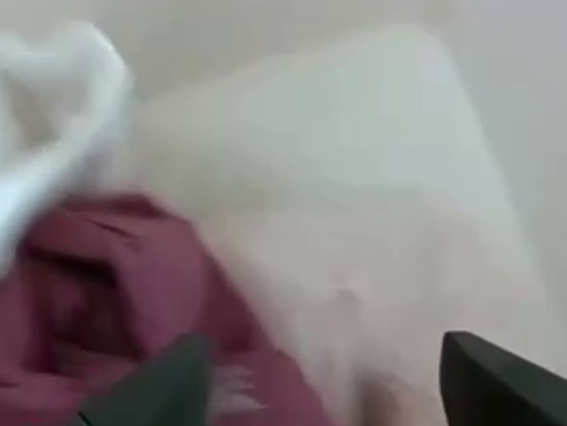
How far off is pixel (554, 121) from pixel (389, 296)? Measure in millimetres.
They're about 106 millimetres apart.

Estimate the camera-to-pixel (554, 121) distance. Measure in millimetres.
The depth is 279 millimetres.

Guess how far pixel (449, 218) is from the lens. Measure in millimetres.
Close to 316 millimetres.

